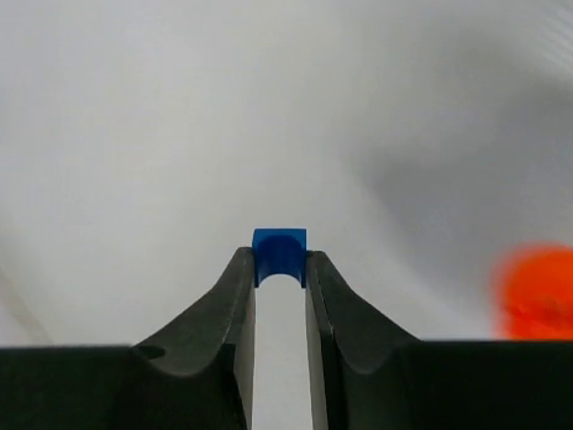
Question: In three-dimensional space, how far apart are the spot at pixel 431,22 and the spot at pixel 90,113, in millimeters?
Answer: 262 mm

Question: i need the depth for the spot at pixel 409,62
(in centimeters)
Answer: 20.7 cm

